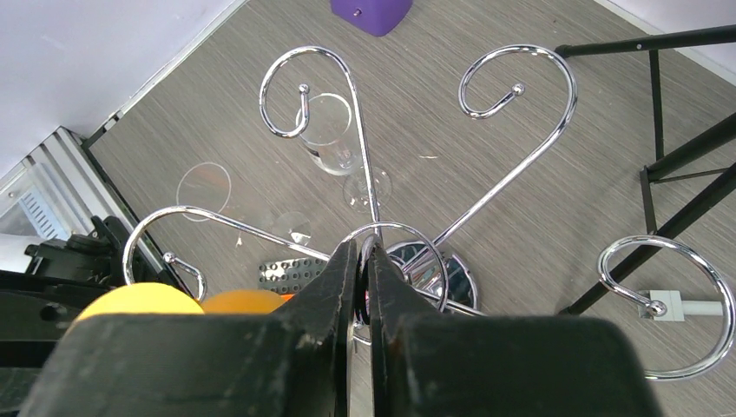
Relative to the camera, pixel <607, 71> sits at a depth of 50.3 centimeters.
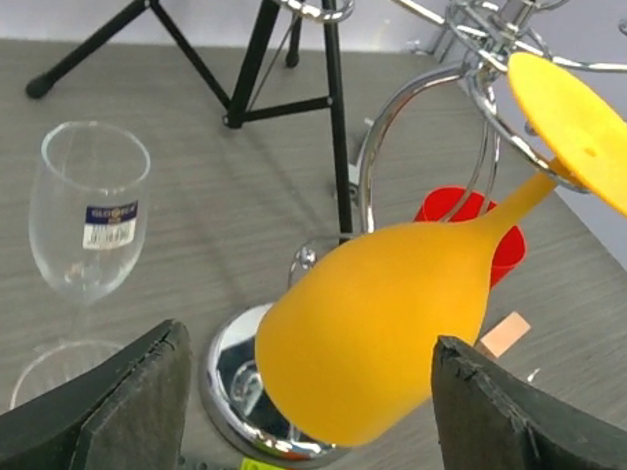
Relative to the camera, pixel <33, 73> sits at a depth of 63.7 centimeters.
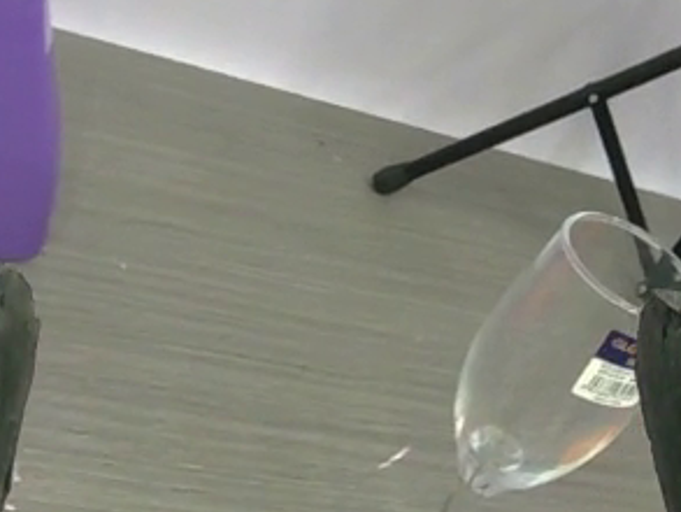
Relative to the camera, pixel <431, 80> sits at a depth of 78.9 centimeters.
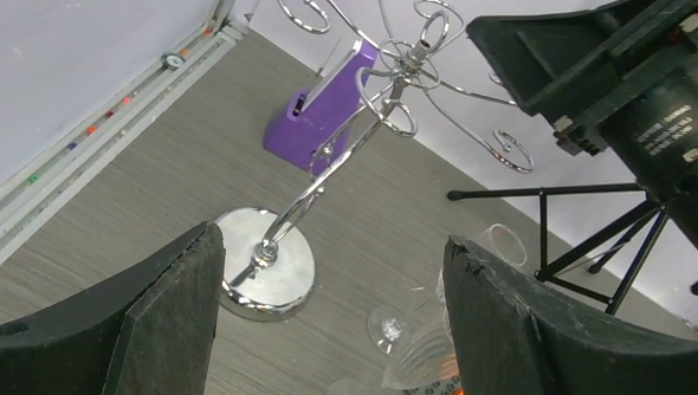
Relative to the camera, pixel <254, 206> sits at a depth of 66.9 centimeters.
